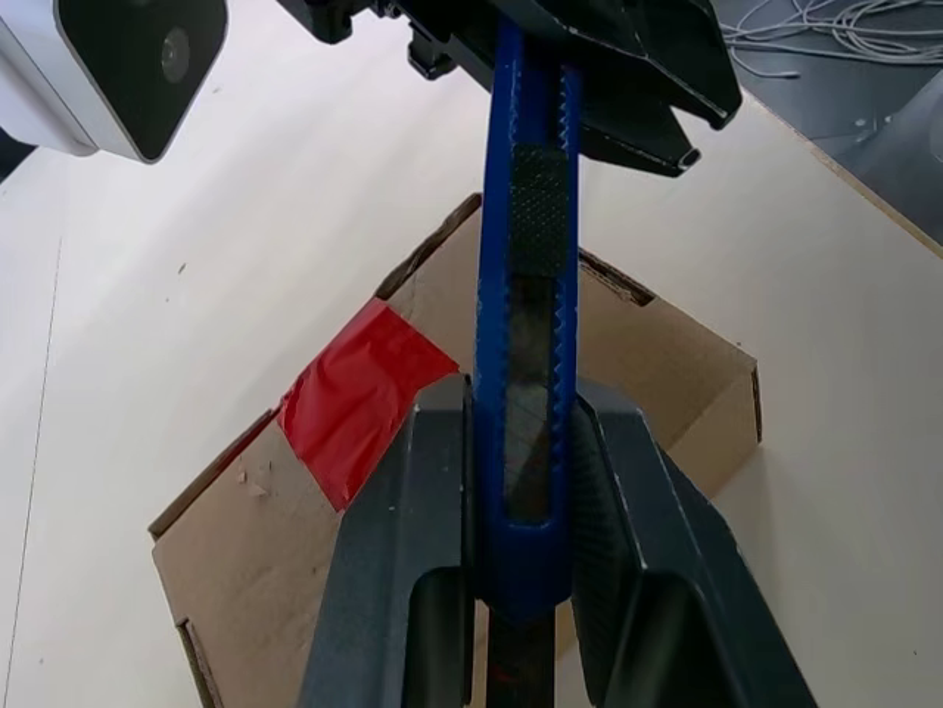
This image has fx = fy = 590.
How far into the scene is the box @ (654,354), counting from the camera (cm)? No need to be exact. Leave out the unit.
14

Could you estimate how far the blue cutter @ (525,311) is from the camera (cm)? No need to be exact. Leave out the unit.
9

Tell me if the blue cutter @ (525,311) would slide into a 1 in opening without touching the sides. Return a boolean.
true

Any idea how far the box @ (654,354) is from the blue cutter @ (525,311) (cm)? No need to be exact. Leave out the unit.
6

